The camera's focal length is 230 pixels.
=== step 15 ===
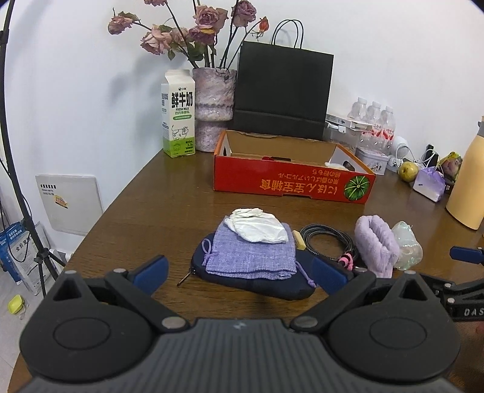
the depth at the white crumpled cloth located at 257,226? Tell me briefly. Close to 28.2 cm.
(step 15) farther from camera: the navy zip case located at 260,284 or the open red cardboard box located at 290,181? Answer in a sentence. It would be the open red cardboard box.
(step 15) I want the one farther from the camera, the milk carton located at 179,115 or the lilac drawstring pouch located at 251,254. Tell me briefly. Probably the milk carton.
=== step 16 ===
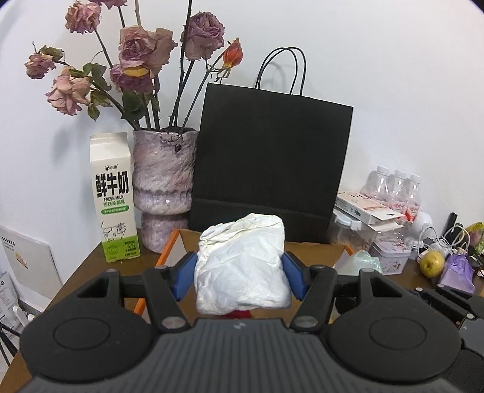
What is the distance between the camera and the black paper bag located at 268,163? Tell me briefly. Roughly 37.3 cm.
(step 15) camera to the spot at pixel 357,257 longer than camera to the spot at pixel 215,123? no
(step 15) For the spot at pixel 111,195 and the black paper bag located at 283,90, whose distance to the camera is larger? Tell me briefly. Farther: the spot at pixel 111,195
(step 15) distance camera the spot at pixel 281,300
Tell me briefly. Around 22.6 cm.
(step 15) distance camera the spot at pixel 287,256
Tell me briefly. Roughly 23.3 cm.
